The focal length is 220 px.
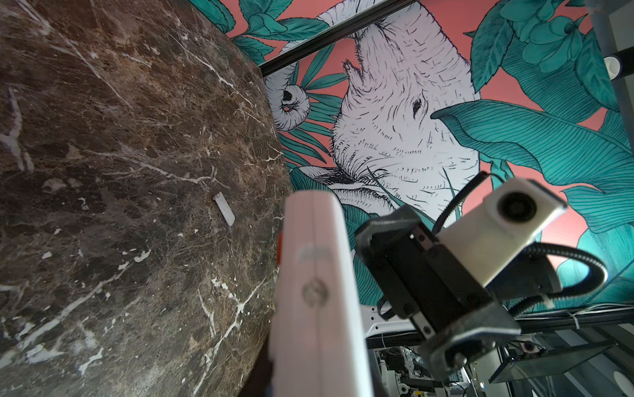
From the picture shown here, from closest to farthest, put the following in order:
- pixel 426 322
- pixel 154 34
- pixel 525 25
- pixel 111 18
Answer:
pixel 426 322 → pixel 111 18 → pixel 154 34 → pixel 525 25

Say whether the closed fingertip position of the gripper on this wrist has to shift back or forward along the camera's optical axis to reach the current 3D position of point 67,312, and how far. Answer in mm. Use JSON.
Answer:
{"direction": "forward", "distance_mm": 97}

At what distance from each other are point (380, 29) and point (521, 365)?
1006 millimetres

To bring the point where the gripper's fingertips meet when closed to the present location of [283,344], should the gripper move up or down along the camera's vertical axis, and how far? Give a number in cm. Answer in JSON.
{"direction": "up", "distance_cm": 1.9}

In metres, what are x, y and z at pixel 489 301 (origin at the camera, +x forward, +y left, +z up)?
(0.154, -0.124, -0.071)

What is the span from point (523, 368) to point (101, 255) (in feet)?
3.09

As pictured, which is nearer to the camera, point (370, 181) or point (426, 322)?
point (426, 322)

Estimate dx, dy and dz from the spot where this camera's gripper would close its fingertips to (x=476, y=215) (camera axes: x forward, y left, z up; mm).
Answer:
(92, -141, 32)

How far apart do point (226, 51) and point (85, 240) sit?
0.54 metres

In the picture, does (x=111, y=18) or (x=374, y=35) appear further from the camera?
(x=374, y=35)

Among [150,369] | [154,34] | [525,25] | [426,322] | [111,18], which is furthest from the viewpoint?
[525,25]

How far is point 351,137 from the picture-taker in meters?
0.80

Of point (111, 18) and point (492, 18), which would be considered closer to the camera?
point (111, 18)

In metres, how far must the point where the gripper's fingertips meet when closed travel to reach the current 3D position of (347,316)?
0.05

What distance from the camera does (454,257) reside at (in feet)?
0.59

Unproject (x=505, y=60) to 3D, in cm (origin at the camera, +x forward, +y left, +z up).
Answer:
(65.6, -57.9, 36.0)

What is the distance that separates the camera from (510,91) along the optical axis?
0.66m

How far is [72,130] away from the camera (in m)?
0.23

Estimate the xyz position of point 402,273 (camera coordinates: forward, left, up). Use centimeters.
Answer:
(20.5, -8.5, -7.1)

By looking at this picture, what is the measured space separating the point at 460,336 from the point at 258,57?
892 mm

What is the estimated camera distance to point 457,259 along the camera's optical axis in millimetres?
179

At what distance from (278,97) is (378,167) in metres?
0.45

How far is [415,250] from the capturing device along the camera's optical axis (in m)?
0.21

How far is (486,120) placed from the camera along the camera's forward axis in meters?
0.68

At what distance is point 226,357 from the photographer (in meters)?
0.33

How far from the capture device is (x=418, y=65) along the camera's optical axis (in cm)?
73.0

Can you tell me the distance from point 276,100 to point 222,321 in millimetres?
733
